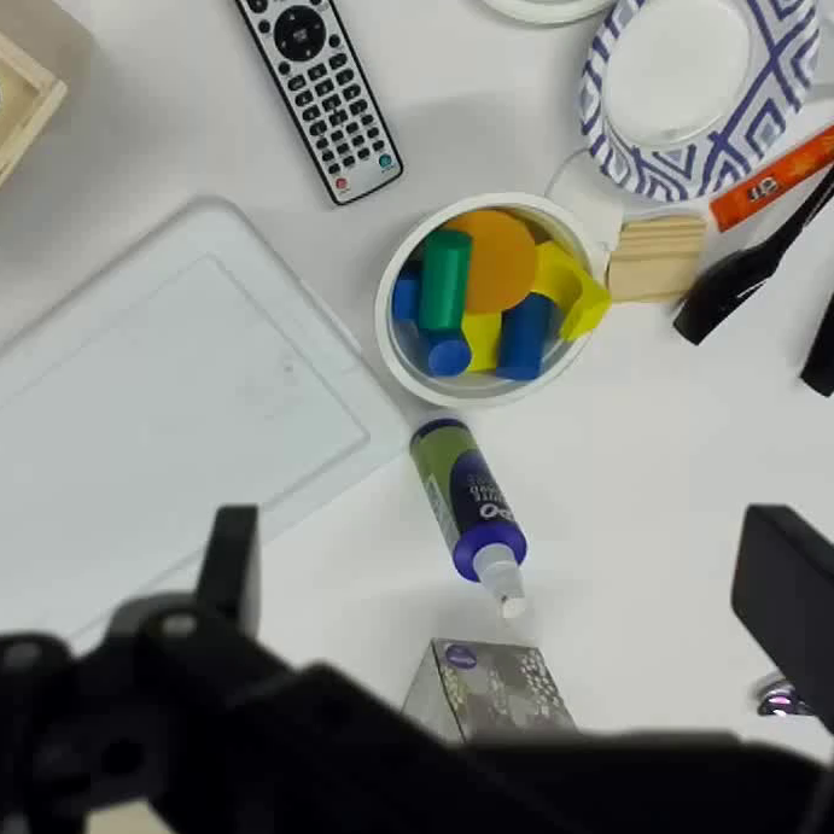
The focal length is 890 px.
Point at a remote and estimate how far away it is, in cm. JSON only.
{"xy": [362, 149], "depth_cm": 55.3}
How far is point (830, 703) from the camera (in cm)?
13.2
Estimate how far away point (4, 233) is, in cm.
56.9
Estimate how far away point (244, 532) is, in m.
0.143
